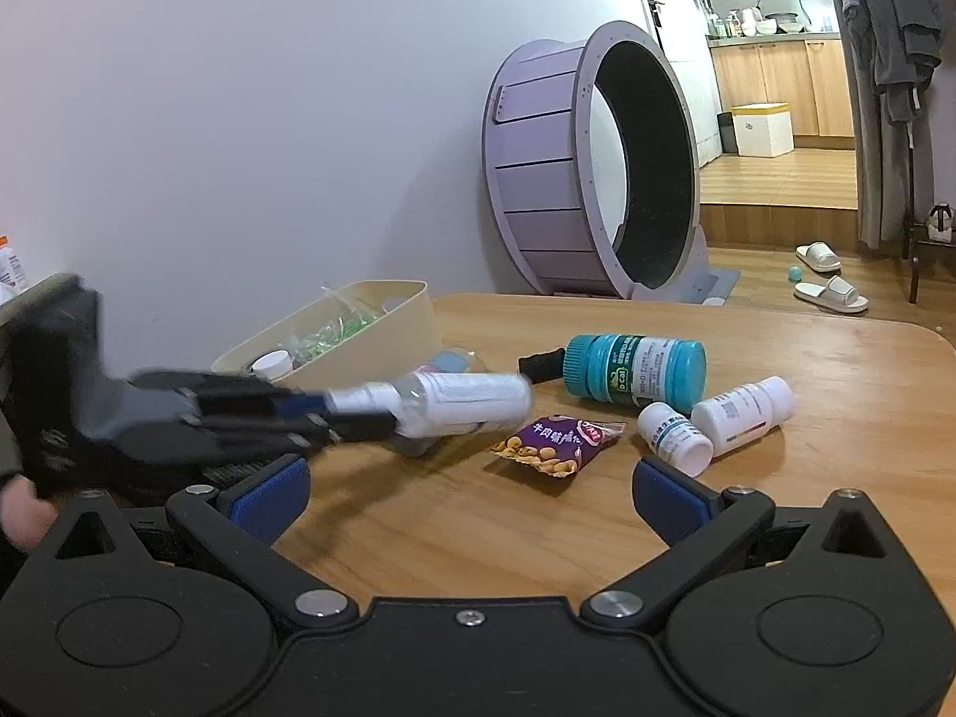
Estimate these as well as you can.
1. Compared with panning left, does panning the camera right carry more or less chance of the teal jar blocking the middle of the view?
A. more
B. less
A.
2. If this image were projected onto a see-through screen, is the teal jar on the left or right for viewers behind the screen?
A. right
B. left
B.
